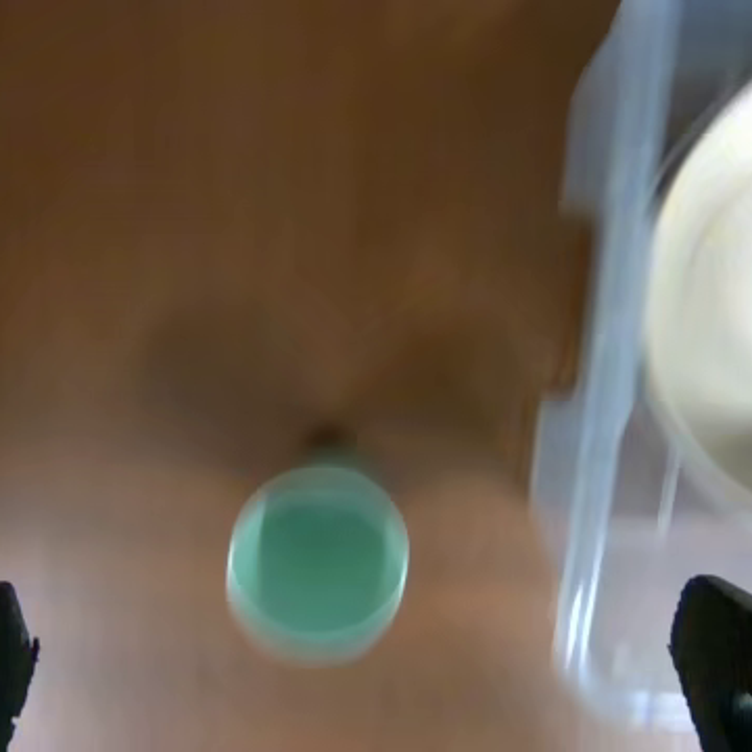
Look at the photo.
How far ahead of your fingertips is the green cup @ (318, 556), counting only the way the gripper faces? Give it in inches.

around 7.2 in

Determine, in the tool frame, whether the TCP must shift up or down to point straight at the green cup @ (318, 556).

down

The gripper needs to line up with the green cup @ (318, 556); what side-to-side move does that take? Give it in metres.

0.019 m left

